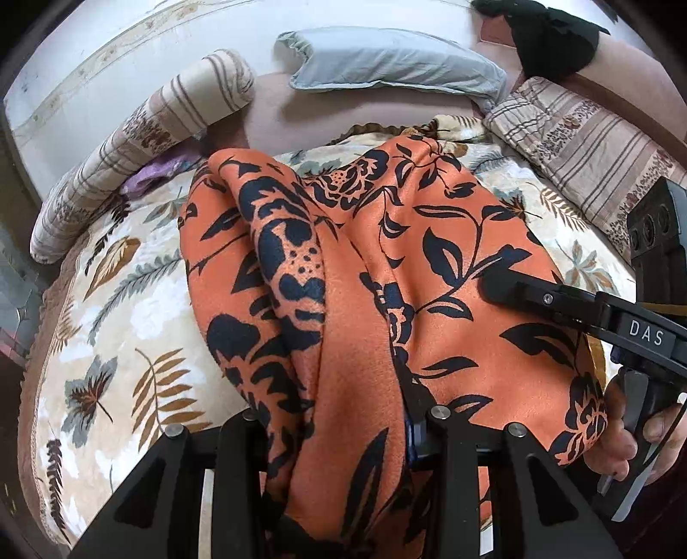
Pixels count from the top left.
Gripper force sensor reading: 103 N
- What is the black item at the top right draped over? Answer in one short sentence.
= It is draped over the padded backrest.
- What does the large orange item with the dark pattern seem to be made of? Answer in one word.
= Fabric
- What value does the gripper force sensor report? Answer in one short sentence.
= The gripper force sensor reports 103 N.
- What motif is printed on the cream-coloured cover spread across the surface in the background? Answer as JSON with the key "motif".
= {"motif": "leaves"}
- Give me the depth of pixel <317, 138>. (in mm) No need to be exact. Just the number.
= 541
